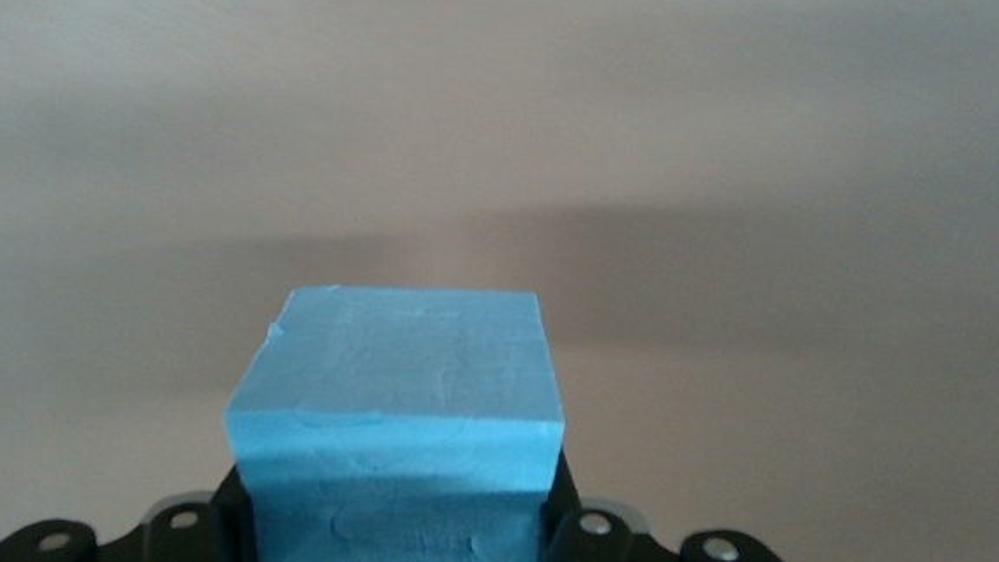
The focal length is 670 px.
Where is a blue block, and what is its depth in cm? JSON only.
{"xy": [396, 415], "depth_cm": 11.9}
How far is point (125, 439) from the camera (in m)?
0.311
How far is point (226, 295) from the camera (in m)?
0.285
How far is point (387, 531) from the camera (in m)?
0.124
